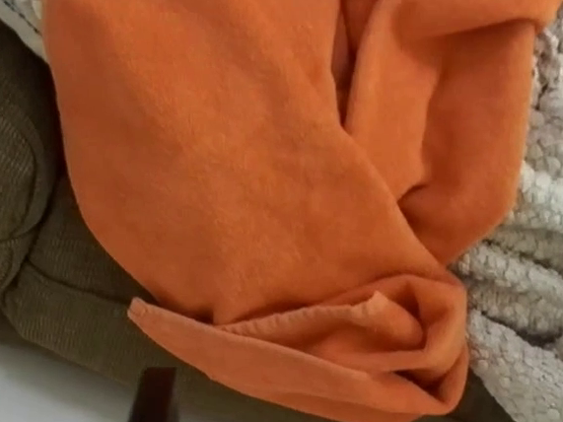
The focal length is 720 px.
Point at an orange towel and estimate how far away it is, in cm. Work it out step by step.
Location: (293, 87)
Opposite edges: (76, 193), (513, 193)
Apparent span = 513 - 76 = 437 px
Real span: about 30.0 cm
Distance from the camera = focal length * real span / apparent span = 720 * 30.0 / 437 = 49.4 cm
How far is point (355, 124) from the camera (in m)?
0.478
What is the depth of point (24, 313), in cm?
59.1
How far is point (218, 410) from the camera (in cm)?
66.8
